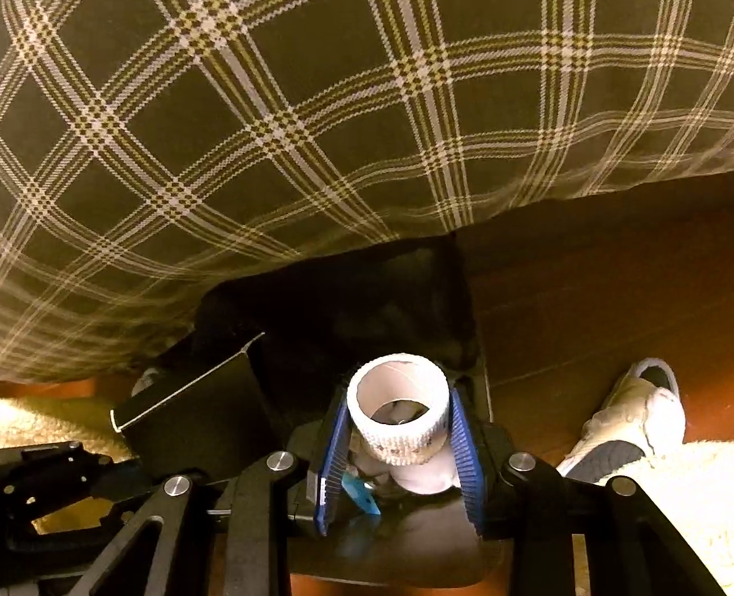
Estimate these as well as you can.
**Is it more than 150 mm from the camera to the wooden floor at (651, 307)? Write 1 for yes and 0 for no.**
1

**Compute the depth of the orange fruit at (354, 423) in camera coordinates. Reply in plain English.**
I don't see the orange fruit anywhere in the frame.

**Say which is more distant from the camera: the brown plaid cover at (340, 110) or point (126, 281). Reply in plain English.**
Point (126, 281), it's more distant.

